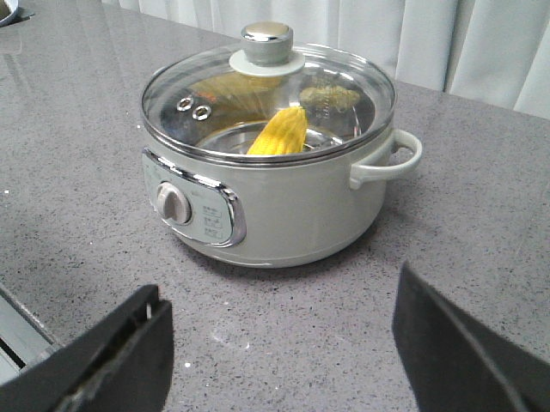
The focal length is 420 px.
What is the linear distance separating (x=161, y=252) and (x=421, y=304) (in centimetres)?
37.2

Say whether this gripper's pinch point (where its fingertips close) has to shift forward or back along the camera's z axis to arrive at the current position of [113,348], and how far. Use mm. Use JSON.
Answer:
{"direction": "back", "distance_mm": 34}

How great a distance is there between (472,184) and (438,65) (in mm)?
259

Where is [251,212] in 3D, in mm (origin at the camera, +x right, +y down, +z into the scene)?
(-17, 13, 342)

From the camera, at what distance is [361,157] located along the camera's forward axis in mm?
341

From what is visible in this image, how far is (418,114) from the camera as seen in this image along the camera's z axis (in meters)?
0.646

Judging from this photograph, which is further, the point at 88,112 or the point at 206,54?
the point at 88,112

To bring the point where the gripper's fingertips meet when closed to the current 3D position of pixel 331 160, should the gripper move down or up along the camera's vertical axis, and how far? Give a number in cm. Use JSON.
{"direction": "up", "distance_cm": 6.0}

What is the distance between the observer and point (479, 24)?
0.614m

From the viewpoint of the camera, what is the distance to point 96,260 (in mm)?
430

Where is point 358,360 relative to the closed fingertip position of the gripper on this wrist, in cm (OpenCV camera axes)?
(6.6, 10.0, 22.3)

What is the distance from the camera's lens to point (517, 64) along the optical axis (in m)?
0.625

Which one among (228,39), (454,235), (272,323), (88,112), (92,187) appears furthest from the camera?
(228,39)

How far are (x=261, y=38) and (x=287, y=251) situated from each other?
186mm

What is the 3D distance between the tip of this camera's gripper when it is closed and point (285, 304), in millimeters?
275

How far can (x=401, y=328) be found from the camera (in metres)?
0.109

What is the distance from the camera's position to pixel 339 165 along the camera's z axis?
0.332 metres

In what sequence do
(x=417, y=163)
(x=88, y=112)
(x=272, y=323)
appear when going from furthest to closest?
(x=88, y=112)
(x=272, y=323)
(x=417, y=163)

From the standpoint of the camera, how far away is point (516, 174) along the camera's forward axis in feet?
1.725

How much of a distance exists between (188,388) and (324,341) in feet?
0.374

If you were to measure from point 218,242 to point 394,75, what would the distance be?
52.1 cm

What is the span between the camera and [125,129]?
630mm

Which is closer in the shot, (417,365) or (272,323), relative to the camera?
(417,365)

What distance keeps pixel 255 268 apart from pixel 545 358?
25.3cm

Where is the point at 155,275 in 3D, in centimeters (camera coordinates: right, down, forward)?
(-11.4, 7.8, 41.2)

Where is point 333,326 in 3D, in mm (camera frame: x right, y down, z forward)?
(53, 112, 365)

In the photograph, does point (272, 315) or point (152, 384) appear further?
point (272, 315)
